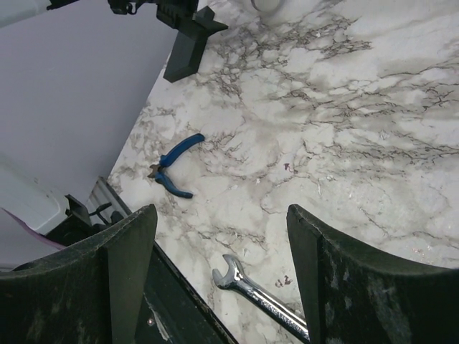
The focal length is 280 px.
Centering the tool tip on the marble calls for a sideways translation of 4.7 in right.
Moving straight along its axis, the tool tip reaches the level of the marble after 8.2 in.
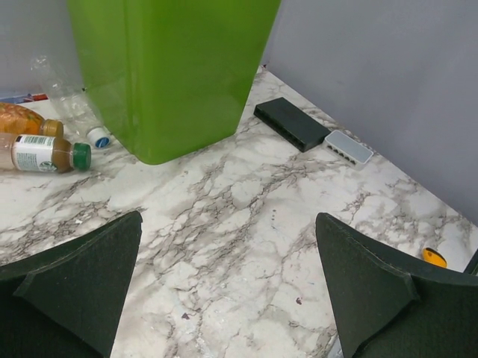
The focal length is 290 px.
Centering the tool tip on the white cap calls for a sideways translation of 9.1 in left.
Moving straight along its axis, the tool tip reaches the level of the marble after 2.6 in.
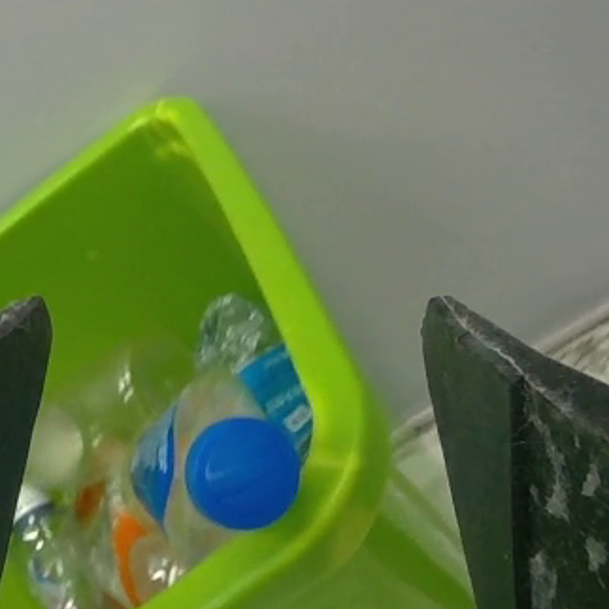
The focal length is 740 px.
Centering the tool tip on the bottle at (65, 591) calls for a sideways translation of 4.5 in left.
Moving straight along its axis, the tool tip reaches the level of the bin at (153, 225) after 8.5 in.
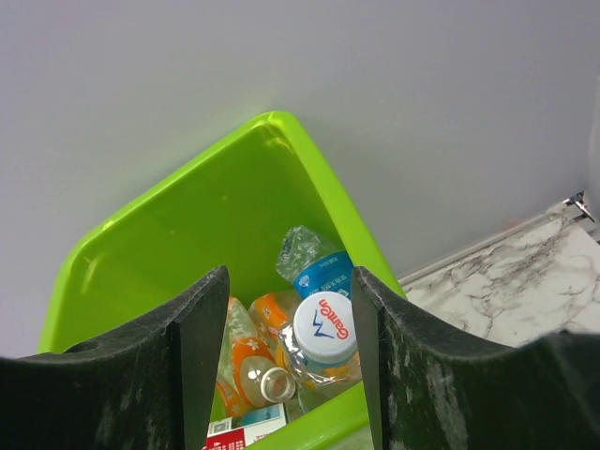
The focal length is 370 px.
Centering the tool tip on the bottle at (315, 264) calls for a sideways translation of 0.8 in right.
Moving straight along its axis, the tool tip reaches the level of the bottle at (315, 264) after 5.9 in.
